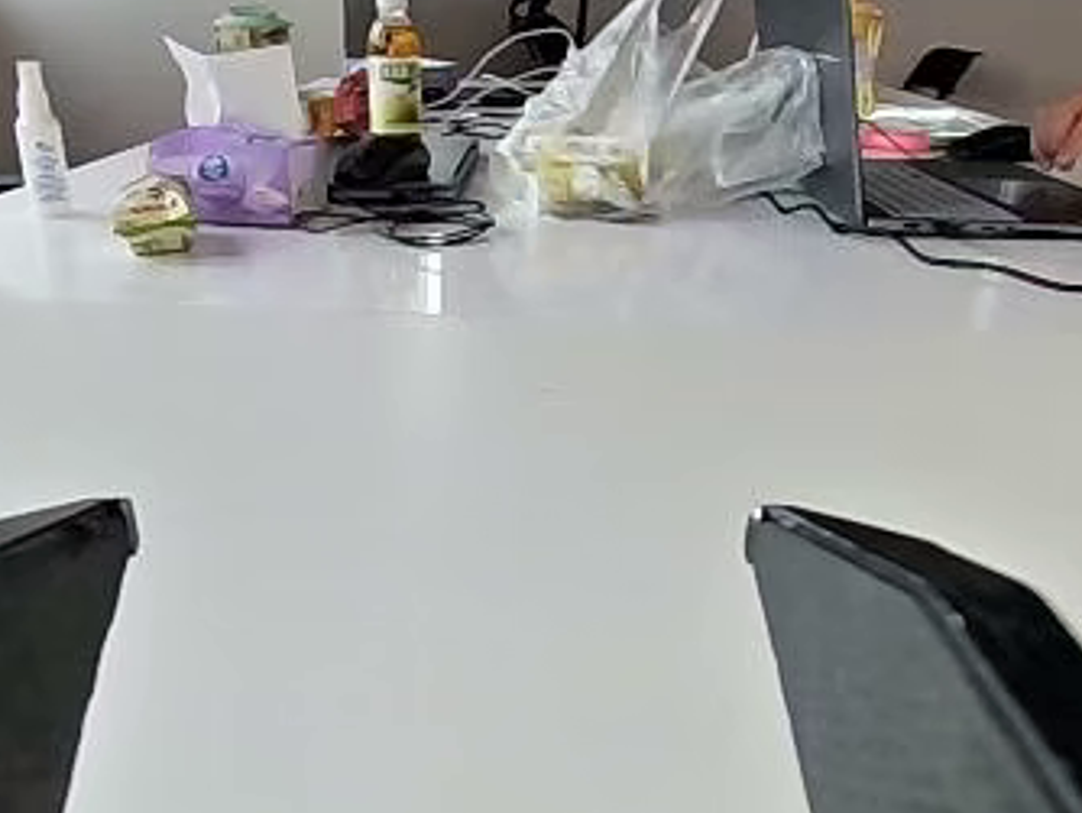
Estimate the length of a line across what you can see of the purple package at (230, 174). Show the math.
True span ≈ 12.4 cm
Opposite edges: (163, 174), (322, 174)
Span in pixels = 322 − 163 = 159 px
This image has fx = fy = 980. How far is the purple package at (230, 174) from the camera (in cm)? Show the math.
Depth = focal length × true span / span in pixels = 980 × 12.4 / 159 = 76.4 cm
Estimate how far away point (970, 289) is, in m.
0.62
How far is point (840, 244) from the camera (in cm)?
72.8
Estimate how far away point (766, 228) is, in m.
0.78
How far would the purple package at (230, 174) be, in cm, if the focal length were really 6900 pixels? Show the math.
Depth = focal length × true span / span in pixels = 6900 × 12.4 / 159 = 538.1 cm
